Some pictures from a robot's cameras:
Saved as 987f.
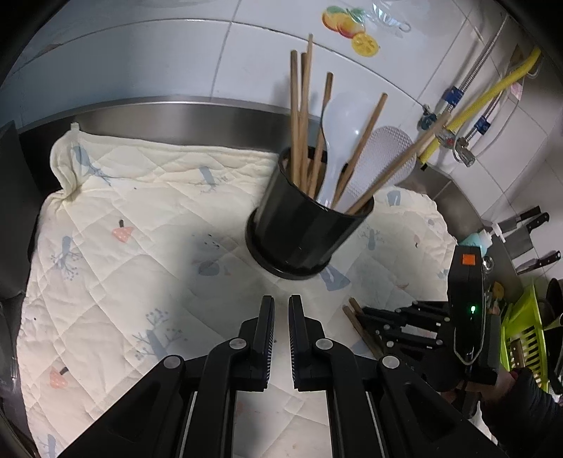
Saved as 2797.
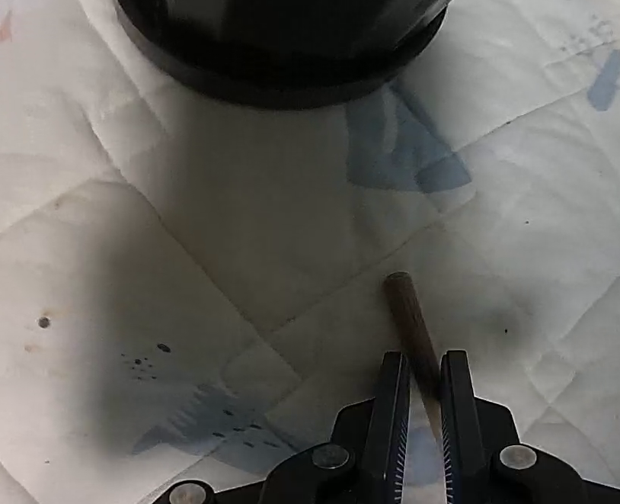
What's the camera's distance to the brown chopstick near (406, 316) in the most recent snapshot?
12.1 centimeters

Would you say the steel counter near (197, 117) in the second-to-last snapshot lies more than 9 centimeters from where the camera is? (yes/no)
Yes

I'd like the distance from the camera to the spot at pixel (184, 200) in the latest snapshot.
11.4 centimeters

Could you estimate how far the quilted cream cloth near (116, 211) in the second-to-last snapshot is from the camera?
21.0 centimeters

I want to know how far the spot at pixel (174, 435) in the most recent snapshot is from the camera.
10.5 centimeters

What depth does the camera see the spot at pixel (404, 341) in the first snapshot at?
17.4 centimeters

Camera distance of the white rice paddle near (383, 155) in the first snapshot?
20.0 centimeters

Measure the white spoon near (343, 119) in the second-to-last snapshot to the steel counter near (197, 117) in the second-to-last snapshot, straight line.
17.1 centimeters

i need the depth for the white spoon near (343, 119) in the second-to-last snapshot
20.1 centimeters

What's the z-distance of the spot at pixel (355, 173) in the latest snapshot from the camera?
12.7 centimeters

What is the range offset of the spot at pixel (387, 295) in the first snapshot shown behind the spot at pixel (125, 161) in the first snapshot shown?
7.1 centimeters

